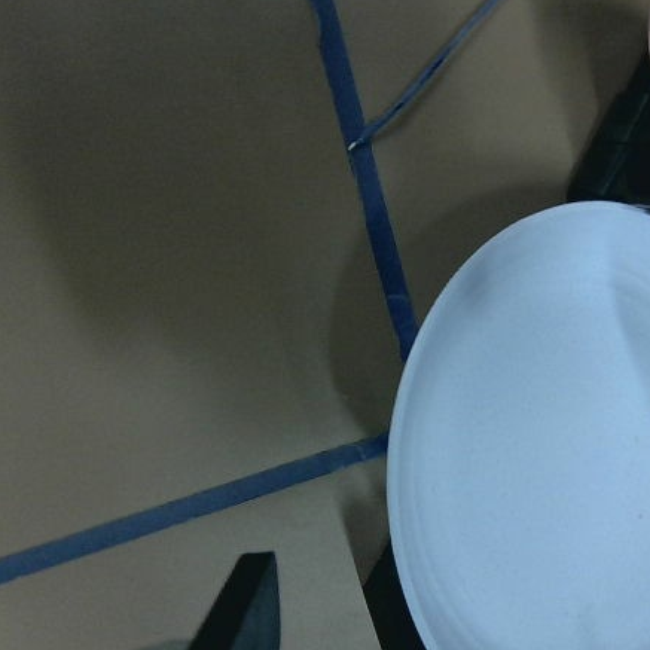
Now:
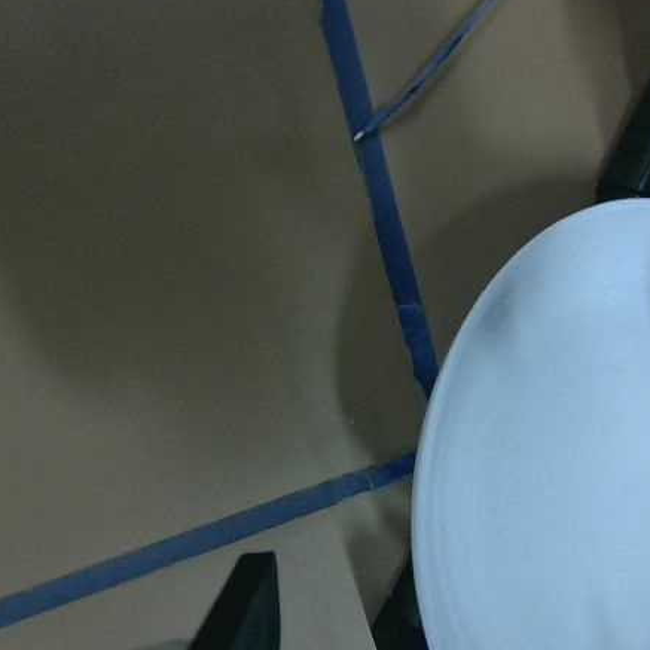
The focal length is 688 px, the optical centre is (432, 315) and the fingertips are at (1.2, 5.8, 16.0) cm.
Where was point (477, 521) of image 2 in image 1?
[452, 484]
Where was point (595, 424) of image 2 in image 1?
[562, 404]
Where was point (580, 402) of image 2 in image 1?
[548, 383]
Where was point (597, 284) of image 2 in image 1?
[562, 278]
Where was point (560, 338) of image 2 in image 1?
[528, 324]
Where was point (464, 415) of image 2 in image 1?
[436, 392]
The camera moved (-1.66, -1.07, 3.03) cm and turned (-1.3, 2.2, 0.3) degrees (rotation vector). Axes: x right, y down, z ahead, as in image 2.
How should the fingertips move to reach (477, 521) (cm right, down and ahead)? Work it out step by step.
In image 1: (452, 484)
Lens distortion: small
Without the rotation = (452, 484) rotated by (1.3, -2.2, -0.3) degrees = (426, 467)
Parallax in y = 467 - 521 = -54 px
Pixels from centre = 467 - 315 = 152 px
Depth = (focal length * move down - pixels from centre * move ahead) / parallax = (688 * (-1.07) - 152 * 3.03) / (-54) = (-736.16 - 460.56) / (-54) = -1196.72 / (-54) = 22.2 cm
Right of the camera = (x - centre x) * depth / focal length = (477 - 432) * 22.2 / 688 = 1.5 cm
Down from the camera = (y - centre y) * depth / focal length = (521 - 315) * 22.2 / 688 = 6.6 cm
From the fingertips = (right, down, depth) - fingertips = (1.5, 6.6, 22.2) - (1.2, 5.8, 16.0) = (0.3, 0.8, 6.2) cm
Would closing now pinch that exact spot? no
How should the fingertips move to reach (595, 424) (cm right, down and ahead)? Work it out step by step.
In image 1: (562, 404)
Lens distortion: small
Without the rotation = (562, 404) rotated by (1.3, -2.2, -0.3) degrees = (535, 387)
Parallax in x = 535 - 595 = -60 px
Pixels from centre = 535 - 432 = 103 px
Depth = (focal length * move right - pixels from centre * move ahead) / parallax = (688 * (-1.66) - 103 * 3.03) / (-60) = (-1142.08 - 312.09) / (-60) = -1454.17 / (-60) = 24.2 cm
Right of the camera = (x - centre x) * depth / focal length = (595 - 432) * 24.2 / 688 = 5.7 cm
Down from the camera = (y - centre y) * depth / focal length = (424 - 315) * 24.2 / 688 = 3.8 cm
From the fingertips = (right, down, depth) - fingertips = (5.7, 3.8, 24.2) - (1.2, 5.8, 16.0) = (4.5, -2.0, 8.2) cm
Would closing now pinch that exact spot? no
